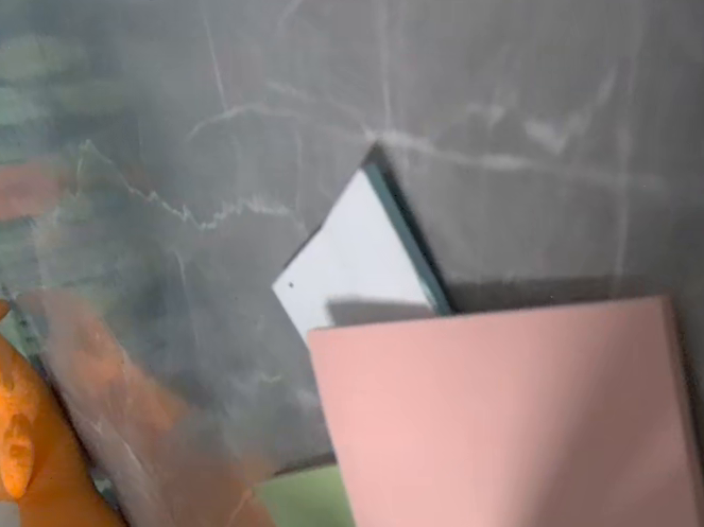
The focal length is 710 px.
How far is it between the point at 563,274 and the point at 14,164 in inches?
12.30

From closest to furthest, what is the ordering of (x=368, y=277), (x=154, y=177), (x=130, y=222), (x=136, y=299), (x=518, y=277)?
(x=518, y=277) < (x=368, y=277) < (x=154, y=177) < (x=130, y=222) < (x=136, y=299)

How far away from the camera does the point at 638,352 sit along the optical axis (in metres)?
0.072

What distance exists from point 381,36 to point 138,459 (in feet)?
1.045

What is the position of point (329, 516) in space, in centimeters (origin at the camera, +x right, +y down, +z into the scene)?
(-0.5, 5.7, 17.5)

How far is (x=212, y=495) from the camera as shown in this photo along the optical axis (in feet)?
0.916

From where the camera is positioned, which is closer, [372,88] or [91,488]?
[372,88]

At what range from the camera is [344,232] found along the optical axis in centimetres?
12.4

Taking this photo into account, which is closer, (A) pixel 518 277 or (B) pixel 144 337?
(A) pixel 518 277

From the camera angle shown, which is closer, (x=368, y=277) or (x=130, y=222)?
(x=368, y=277)

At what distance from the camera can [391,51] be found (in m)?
0.099

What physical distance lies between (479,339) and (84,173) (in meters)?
0.188

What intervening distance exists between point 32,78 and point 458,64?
0.210 metres

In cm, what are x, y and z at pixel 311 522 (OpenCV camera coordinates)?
(-0.9, 6.2, 18.7)

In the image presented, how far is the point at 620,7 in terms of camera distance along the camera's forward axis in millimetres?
66

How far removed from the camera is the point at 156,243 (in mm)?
220

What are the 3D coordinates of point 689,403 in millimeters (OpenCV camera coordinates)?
(36, 14, 70)

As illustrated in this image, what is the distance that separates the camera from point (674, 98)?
0.205ft

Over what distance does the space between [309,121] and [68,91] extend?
135 mm

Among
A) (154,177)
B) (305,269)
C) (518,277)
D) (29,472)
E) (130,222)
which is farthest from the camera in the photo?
(29,472)

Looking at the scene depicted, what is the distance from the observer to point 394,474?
0.124m

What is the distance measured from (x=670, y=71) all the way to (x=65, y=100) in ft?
0.695

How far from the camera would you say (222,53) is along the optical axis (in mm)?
143
